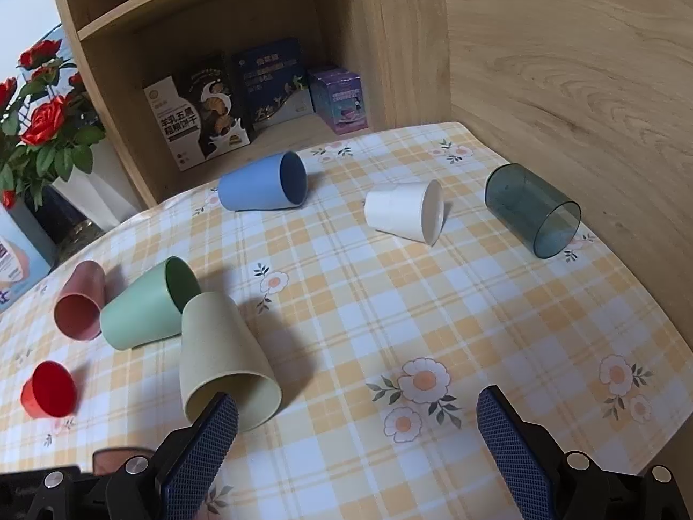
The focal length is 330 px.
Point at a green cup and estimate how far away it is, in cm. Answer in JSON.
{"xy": [146, 313], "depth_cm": 26.5}
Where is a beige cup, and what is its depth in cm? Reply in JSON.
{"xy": [220, 355], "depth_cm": 20.5}
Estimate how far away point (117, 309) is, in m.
0.27
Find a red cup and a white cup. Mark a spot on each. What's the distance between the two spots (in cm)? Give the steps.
Red cup: pixel (78, 323), depth ≈ 32.3 cm
White cup: pixel (408, 212), depth ≈ 29.8 cm
Gap in the image plane ≈ 42.6 cm
Depth gap = 32.3 - 29.8 = 2.5 cm
Straight-line distance = √(gap in the image plane² + depth gap²) = √(42.6² + 2.5²) = 42.7 cm
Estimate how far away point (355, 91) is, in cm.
52.8
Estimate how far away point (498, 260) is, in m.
0.31
